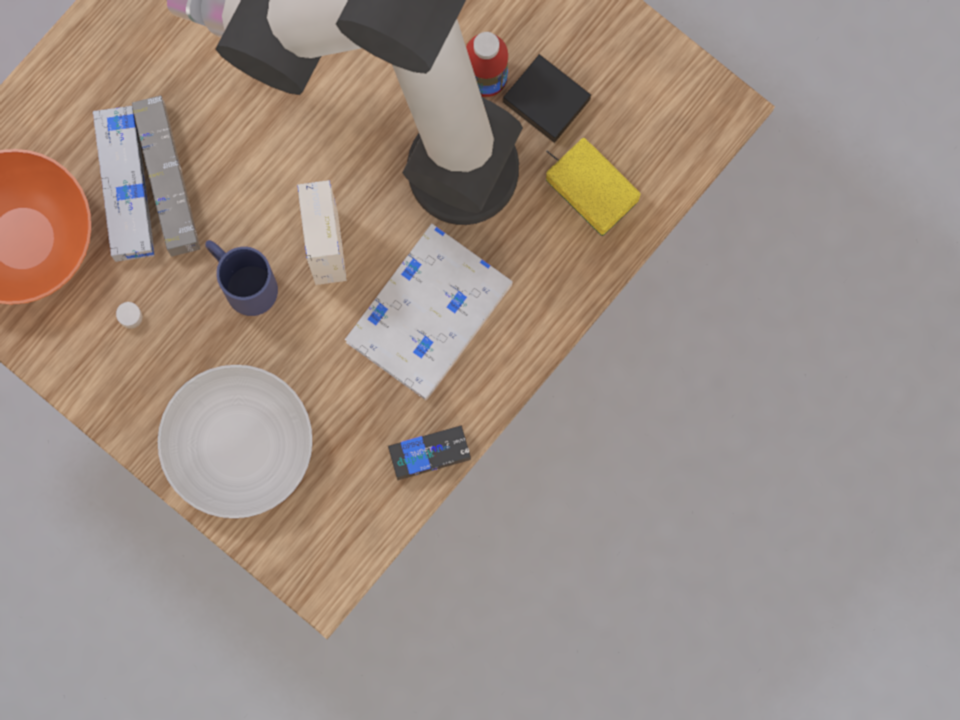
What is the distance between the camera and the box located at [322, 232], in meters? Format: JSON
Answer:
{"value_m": 3.07}
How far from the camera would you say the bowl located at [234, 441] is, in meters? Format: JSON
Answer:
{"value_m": 3.19}
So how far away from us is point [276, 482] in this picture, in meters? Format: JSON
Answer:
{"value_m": 3.17}
